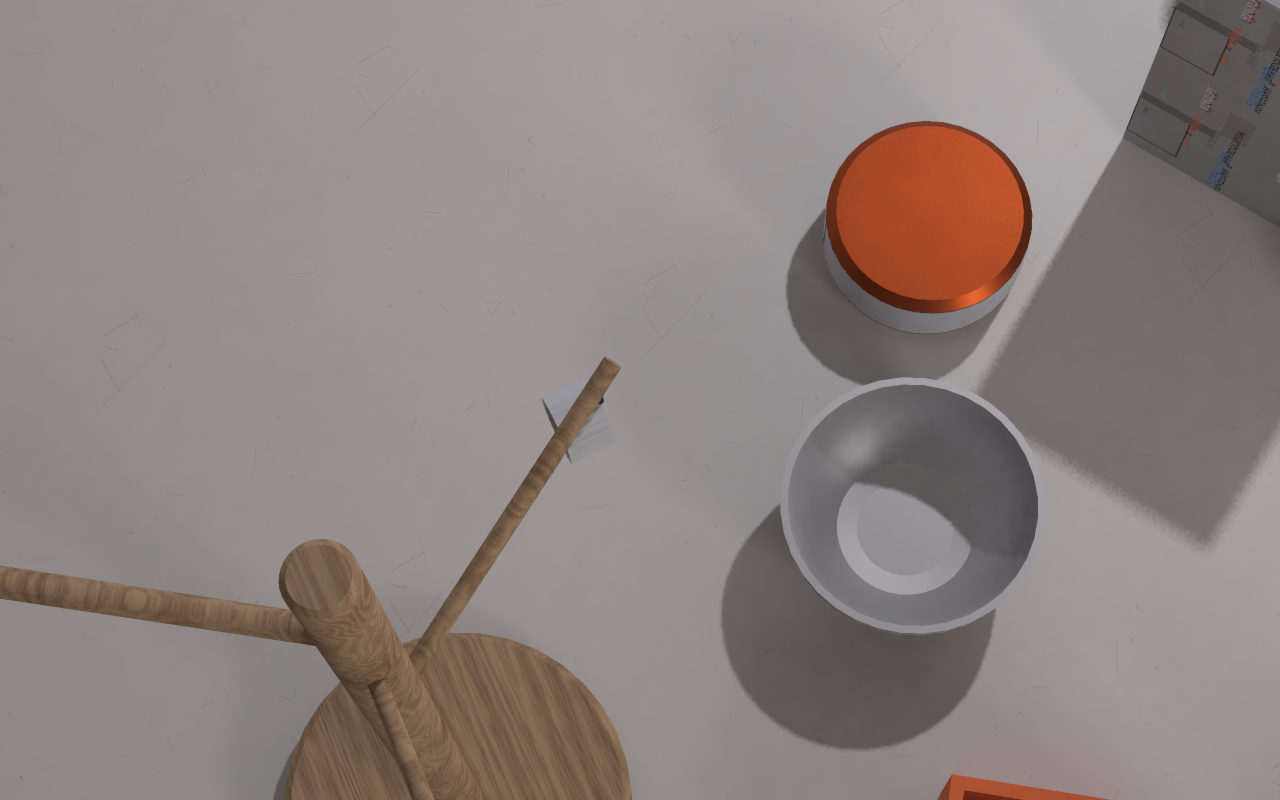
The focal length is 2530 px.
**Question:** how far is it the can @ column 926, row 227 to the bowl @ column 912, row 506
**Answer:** 0.115 metres

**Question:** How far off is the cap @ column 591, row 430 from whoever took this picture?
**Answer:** 0.785 metres

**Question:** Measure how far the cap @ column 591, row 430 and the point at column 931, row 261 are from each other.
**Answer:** 0.290 metres

